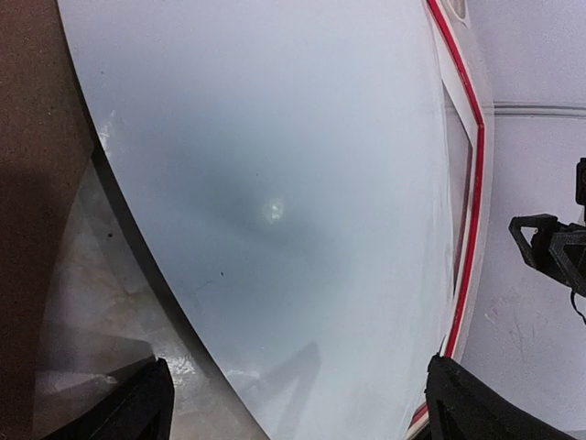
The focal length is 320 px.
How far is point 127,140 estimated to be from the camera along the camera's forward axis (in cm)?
8.1

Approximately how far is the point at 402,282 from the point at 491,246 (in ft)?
1.897

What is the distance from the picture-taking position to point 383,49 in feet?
0.617

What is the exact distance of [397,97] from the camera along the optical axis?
8.15 inches

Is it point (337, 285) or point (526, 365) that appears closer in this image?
point (337, 285)

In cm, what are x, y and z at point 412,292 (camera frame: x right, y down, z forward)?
(10.0, 6.1, 25.5)

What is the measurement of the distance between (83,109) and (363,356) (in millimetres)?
204

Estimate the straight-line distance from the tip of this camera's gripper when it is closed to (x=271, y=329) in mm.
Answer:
39

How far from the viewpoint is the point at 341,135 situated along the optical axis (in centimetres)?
15.9

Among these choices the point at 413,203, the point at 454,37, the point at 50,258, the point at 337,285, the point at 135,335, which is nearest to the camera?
the point at 50,258

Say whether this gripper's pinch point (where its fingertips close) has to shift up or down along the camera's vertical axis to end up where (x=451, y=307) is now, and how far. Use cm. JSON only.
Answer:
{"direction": "down", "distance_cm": 6.4}

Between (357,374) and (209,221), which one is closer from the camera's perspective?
(209,221)

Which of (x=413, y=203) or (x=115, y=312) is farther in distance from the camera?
(x=413, y=203)

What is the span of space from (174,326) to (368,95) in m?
0.158

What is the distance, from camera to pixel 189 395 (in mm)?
105

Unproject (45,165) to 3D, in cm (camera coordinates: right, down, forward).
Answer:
(-6.3, -1.4, 6.4)

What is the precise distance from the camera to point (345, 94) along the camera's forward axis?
0.159 meters

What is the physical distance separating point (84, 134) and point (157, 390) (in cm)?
7.7

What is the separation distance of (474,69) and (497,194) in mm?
356

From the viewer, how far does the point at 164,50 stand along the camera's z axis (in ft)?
0.281

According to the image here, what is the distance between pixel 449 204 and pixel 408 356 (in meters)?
0.166

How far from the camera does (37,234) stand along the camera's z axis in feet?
0.209

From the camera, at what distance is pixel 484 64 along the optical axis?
567 mm

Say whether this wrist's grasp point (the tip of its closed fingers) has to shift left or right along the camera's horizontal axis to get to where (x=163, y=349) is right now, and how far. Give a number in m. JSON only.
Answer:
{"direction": "left", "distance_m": 0.045}

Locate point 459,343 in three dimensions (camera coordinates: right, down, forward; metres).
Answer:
(0.318, 0.235, 0.536)

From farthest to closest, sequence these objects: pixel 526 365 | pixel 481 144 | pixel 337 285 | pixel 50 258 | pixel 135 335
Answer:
1. pixel 526 365
2. pixel 481 144
3. pixel 337 285
4. pixel 135 335
5. pixel 50 258

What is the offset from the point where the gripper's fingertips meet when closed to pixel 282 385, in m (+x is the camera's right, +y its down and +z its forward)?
(-0.007, 0.027, 0.045)
